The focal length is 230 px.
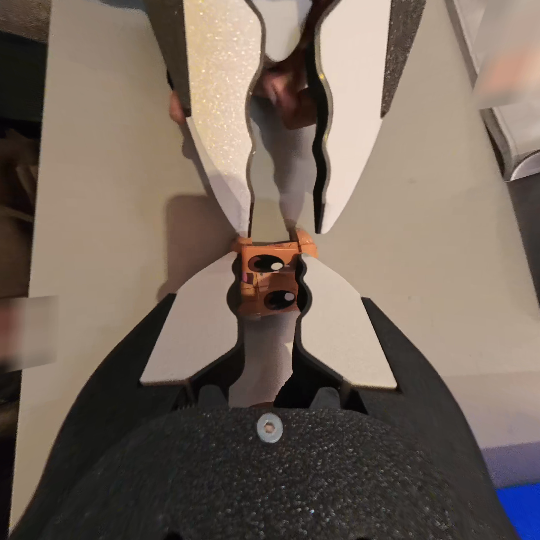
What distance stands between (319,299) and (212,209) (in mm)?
112

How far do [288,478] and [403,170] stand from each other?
8.73 inches

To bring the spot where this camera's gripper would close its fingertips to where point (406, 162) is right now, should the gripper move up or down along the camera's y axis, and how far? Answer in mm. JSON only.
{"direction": "up", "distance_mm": 82}

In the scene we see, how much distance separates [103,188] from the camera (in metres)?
0.156

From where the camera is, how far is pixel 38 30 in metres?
0.827

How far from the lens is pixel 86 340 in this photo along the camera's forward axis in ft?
0.490

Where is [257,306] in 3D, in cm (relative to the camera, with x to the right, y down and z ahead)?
(-0.8, 2.4, 14.7)

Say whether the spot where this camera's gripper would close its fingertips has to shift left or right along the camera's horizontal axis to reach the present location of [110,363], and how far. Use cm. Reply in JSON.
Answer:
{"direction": "left", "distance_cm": 4.6}

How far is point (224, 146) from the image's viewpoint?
9.4cm

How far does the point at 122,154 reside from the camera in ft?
0.522

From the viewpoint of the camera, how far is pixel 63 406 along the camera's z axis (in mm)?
145

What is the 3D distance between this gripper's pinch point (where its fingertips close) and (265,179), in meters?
0.068

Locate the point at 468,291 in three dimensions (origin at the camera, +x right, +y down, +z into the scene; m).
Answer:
(0.170, 0.018, 0.194)

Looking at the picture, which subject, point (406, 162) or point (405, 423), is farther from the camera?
point (406, 162)

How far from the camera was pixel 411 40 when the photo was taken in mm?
86

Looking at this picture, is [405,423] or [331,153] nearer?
[405,423]

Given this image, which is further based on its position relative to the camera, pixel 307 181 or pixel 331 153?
pixel 307 181

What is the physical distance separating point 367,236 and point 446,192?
8.4 centimetres

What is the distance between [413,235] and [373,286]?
0.189 feet

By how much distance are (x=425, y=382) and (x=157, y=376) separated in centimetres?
7.5

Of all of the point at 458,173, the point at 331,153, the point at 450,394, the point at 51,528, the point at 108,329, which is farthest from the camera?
the point at 458,173

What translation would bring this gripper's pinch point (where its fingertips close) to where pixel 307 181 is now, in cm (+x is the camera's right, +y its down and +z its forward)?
(3.0, -6.1, 3.4)

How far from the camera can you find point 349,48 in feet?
0.280

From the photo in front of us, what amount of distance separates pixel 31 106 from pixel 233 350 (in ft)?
1.121

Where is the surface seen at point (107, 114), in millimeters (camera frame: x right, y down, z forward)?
(-114, -109, 159)

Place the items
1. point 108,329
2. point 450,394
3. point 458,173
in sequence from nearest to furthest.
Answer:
point 450,394 → point 108,329 → point 458,173

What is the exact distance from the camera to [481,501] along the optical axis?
44mm
